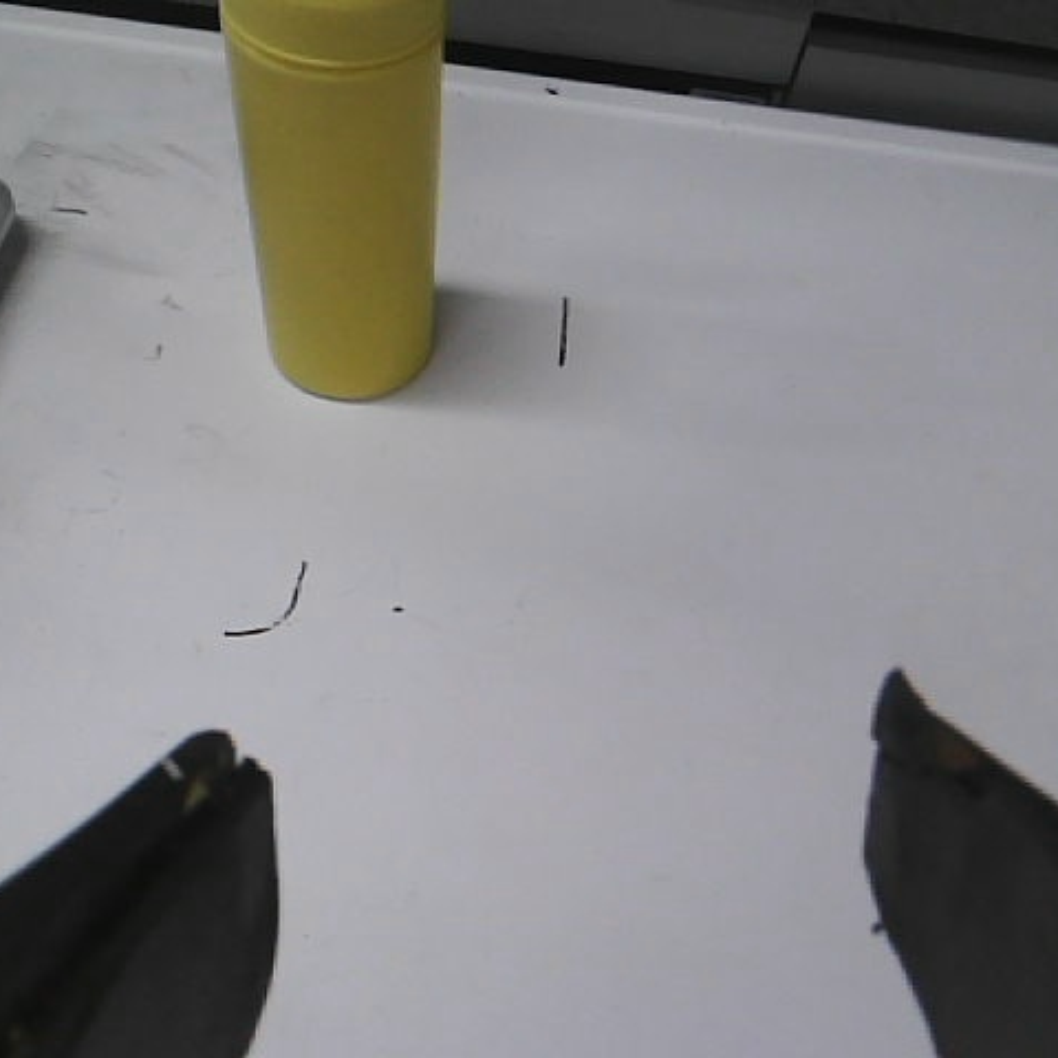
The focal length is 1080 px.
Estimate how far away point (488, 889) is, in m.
0.319
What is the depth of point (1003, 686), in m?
0.376
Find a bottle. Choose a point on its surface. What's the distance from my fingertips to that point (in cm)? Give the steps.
Where the fingertips would meet: at (570, 801), depth ≈ 11.7 cm
Bottle: at (336, 78), depth ≈ 29.5 cm
Forward = object depth − fingertip depth = 29.5 − 11.7 = 17.8 cm
Right of the fingertips ≈ -5.9 cm
Down from the fingertips ≈ -14.7 cm
Straight-line distance = √(forward² + right² + down²) = √(17.8² + (-5.9)² + (-14.7)²) = 23.8 cm
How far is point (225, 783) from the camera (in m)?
0.101
